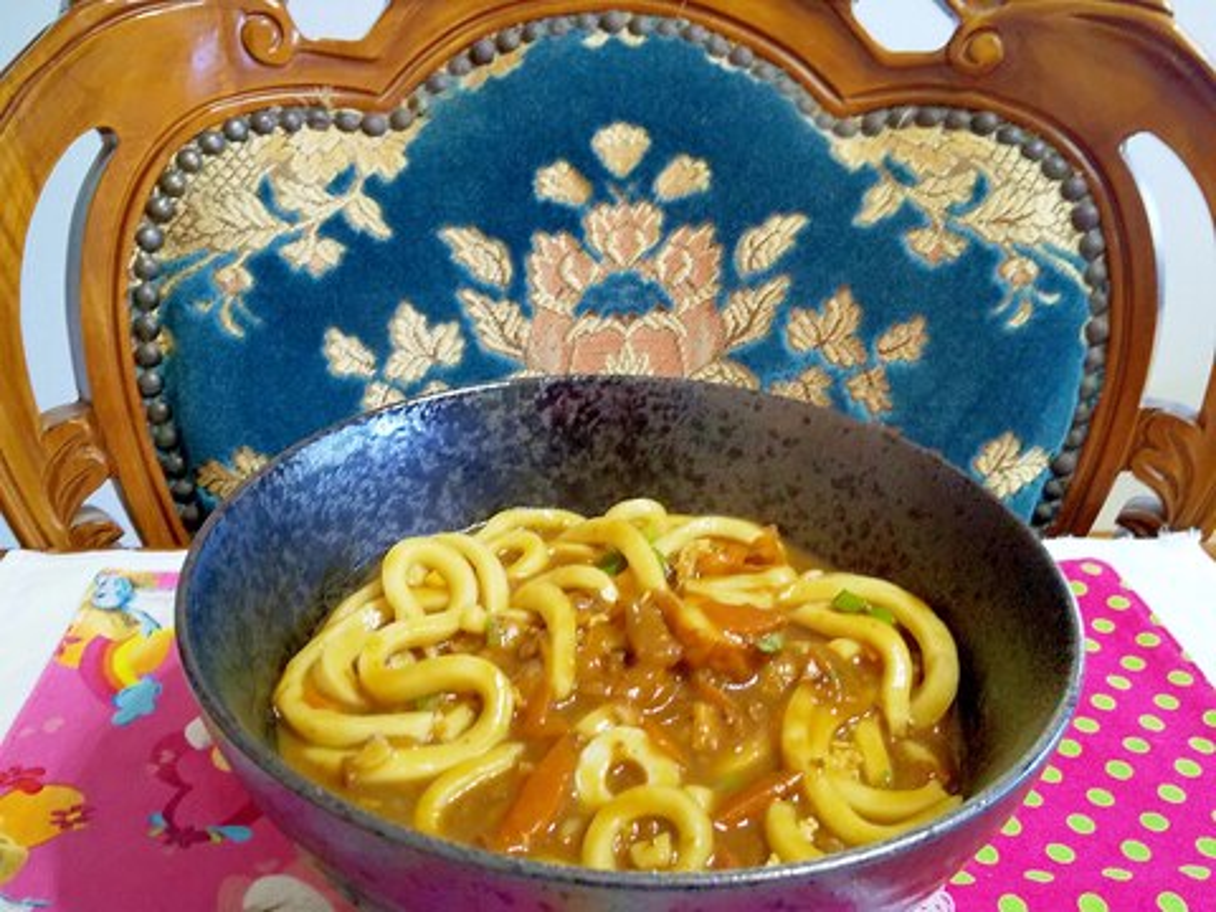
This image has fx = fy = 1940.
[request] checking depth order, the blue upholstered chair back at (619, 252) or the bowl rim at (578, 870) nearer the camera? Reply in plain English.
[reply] From the camera's viewpoint, the closer of the blue upholstered chair back at (619, 252) and the bowl rim at (578, 870) is the bowl rim.
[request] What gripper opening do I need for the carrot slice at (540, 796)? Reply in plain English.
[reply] The true width of the carrot slice at (540, 796) is 0.4 inches.
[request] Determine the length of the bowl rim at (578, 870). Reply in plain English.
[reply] Judging from the image, the bowl rim at (578, 870) is about 7.6 inches long.
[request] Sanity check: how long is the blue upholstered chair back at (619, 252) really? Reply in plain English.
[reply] At its longest, the blue upholstered chair back at (619, 252) measures roughly 14.2 inches.
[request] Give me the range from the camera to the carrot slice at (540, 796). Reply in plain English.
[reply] Looking through the camera, the carrot slice at (540, 796) is about 18.5 inches away.
